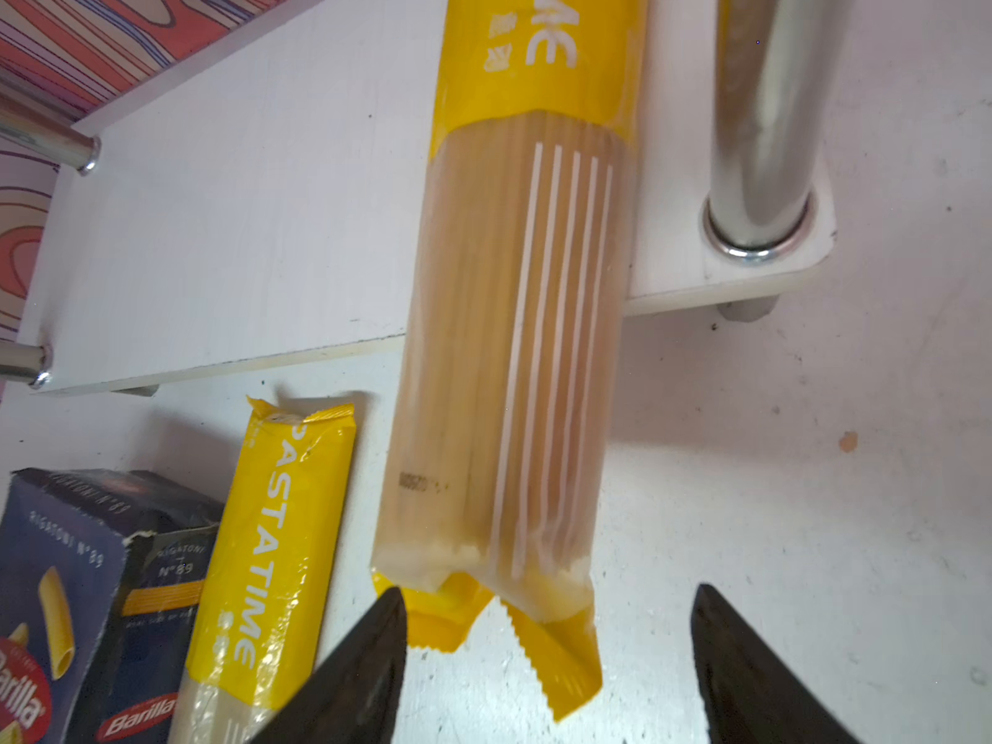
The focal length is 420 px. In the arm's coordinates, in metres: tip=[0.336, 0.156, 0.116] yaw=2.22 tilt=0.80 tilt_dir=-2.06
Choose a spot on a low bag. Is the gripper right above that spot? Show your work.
Low bag: at (268, 546)
Where the gripper would land: (552, 597)
Error right in the image ≈ -0.193 m
Error up in the image ≈ -0.006 m (measured parallel to the ground, though from here the point appears above the landing spot)
Image right, in the arm's axes = (cos(yaw), sin(yaw)) = (cos(2.22), sin(2.22)) = (-0.605, 0.797)
Image up, in the arm's axes = (-sin(yaw), cos(yaw)) = (-0.797, -0.605)
Move = error right × image right + error up × image up = -0.193 × (-0.605, 0.797) + (-0.006) × (-0.797, -0.605) = (0.122, -0.150) m
Target = tip + move = (0.336, 0.156) + (0.122, -0.150) = (0.458, 0.006) m
Length of the move = √(0.122² + (-0.150)²) = 0.193 m
Lined up (within 0.02 m)? 0.193 ≥ 0.02, so no
